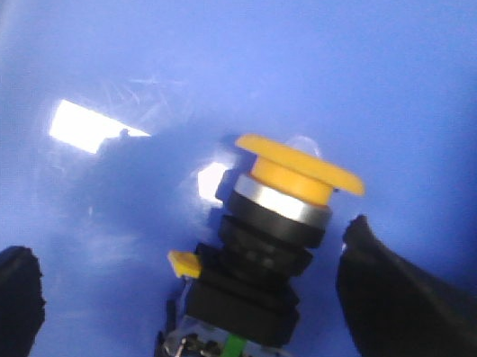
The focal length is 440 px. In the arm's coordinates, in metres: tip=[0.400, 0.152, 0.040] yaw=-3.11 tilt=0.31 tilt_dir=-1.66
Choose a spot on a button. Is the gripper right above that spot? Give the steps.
Button: at (231, 353)
Spot straight below the gripper: (187, 296)
Error right in the image ~ 0.013 m
Error up in the image ~ -0.014 m
Image right, in the arm's axes = (cos(yaw), sin(yaw)) = (cos(-3.11), sin(-3.11)) = (-1.000, -0.032)
Image up, in the arm's axes = (-sin(yaw), cos(yaw)) = (0.032, -1.000)
Move = error right * image right + error up * image up = 0.013 * (-1.000, -0.032) + (-0.014) * (0.032, -1.000) = (-0.013, 0.014) m
New position = tip + move = (0.400, 0.152) + (-0.013, 0.014) = (0.387, 0.166) m
Length of the move = sqrt((-0.013)**2 + 0.014**2) = 0.019 m
Lined up (within 0.02 m)? 0.019 < 0.02, so yes
